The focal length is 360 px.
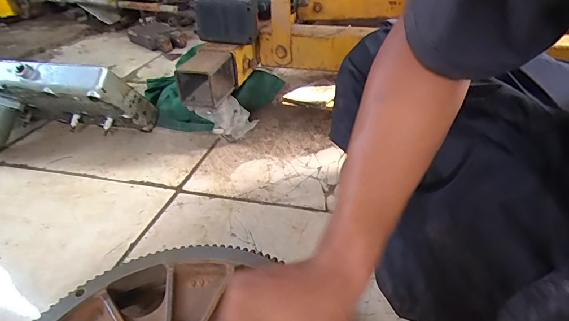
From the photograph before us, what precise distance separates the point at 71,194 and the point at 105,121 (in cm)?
17.7

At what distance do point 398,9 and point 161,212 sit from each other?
874mm

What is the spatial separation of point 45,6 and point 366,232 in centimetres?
147.2

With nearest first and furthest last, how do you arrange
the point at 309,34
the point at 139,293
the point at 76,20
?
the point at 139,293, the point at 309,34, the point at 76,20

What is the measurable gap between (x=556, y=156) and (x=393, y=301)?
20.4cm

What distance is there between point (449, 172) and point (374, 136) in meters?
0.085

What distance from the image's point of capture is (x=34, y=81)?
23.41 inches

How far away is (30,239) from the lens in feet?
1.607

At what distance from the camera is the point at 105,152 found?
0.668 m

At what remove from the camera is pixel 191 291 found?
37.6cm

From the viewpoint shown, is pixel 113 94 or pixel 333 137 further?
pixel 113 94

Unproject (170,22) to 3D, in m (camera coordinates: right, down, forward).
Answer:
(-0.424, -0.510, 1.349)

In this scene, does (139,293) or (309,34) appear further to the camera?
(309,34)

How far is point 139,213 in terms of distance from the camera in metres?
0.532

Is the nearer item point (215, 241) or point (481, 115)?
point (481, 115)

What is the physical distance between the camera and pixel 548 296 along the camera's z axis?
0.914ft

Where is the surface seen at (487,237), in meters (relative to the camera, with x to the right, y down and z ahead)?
(0.179, 0.068, 0.321)

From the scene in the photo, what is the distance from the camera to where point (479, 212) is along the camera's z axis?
1.069 feet

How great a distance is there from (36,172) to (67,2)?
0.932m

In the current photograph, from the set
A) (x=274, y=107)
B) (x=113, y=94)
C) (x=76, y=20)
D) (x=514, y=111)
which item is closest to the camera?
(x=514, y=111)

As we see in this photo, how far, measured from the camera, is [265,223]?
0.507 metres

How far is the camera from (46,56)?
1.153 meters

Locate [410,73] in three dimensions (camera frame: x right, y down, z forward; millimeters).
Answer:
(109, -75, 314)
